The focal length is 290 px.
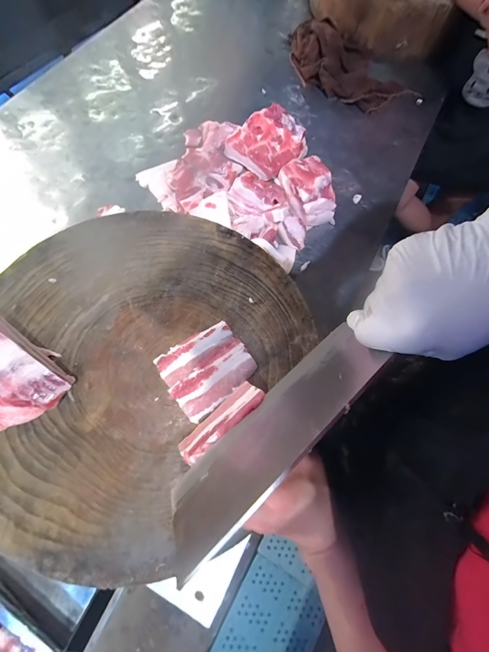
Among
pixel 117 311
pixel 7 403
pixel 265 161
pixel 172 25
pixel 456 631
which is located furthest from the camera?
pixel 172 25

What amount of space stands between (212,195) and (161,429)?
380mm

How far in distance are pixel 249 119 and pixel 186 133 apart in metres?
0.130

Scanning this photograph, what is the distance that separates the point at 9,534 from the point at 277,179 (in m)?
0.614

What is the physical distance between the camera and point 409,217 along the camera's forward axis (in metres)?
1.071

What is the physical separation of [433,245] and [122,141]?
605 millimetres

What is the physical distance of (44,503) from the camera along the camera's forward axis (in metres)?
0.270

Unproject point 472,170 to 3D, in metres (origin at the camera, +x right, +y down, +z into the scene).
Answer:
(0.670, -0.456, 0.836)

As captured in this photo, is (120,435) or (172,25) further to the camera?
(172,25)

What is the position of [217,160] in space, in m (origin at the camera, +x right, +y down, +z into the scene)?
(-0.048, -0.300, 0.517)

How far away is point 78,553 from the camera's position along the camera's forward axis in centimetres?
25.8

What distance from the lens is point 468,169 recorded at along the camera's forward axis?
839 millimetres

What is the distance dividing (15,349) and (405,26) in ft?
3.083

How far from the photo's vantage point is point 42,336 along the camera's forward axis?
32.5 cm

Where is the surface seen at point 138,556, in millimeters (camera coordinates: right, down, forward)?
(-97, 212, 262)

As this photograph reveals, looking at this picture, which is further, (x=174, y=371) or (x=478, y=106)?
(x=478, y=106)

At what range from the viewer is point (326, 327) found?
1.546ft

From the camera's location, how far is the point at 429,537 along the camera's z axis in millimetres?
153

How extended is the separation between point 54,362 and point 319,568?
0.327 m

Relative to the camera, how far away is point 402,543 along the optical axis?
16.2cm

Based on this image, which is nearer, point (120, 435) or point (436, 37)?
point (120, 435)

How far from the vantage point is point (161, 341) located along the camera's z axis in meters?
0.334

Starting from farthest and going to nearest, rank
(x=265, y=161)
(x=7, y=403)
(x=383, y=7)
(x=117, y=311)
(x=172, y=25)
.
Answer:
1. (x=172, y=25)
2. (x=383, y=7)
3. (x=265, y=161)
4. (x=117, y=311)
5. (x=7, y=403)
